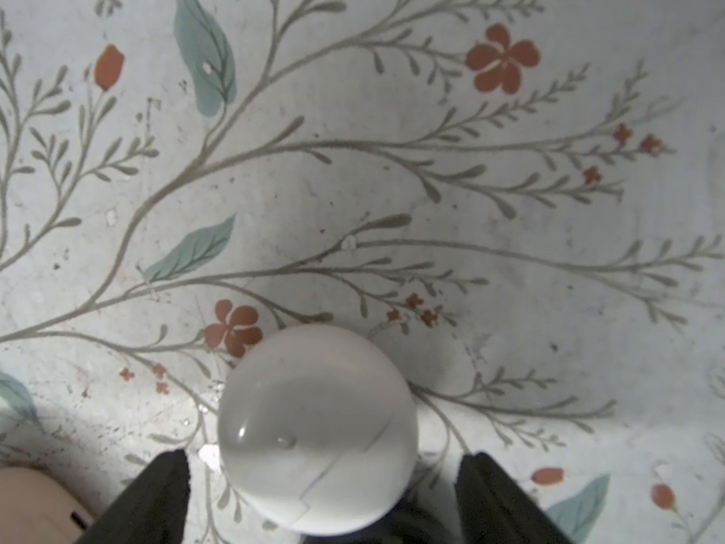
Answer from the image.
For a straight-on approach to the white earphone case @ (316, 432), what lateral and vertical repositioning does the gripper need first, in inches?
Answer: Left: 0.1 in / up: 0.4 in.
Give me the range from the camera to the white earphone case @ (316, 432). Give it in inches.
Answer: Approx. 3.7 in.
